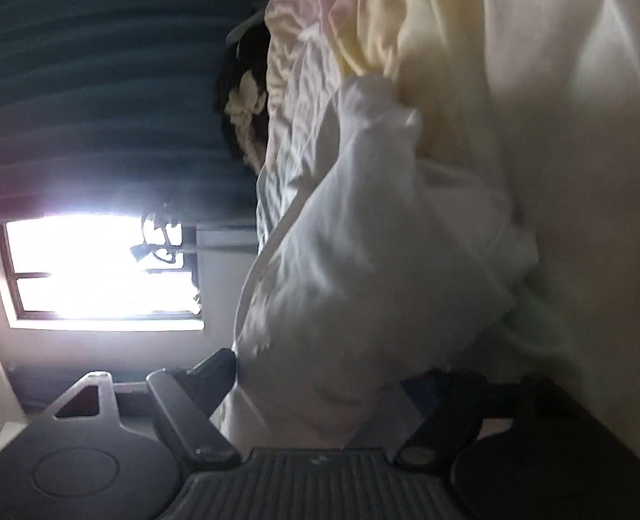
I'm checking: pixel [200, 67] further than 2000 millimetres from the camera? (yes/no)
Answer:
No.
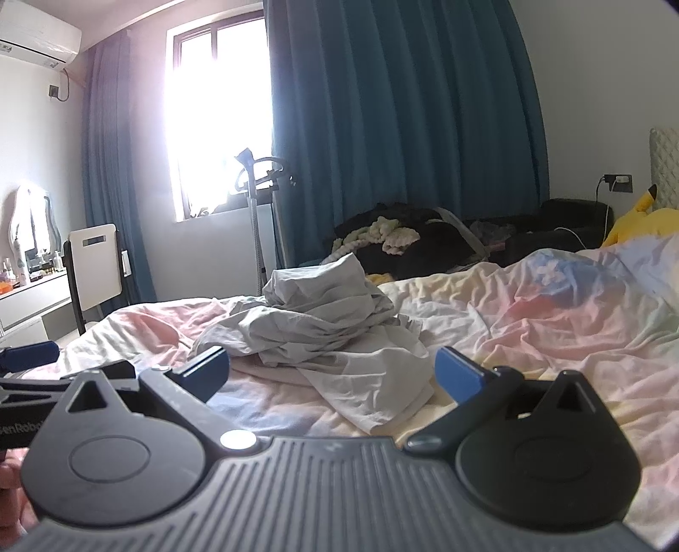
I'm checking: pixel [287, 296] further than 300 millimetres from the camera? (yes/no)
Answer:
Yes.
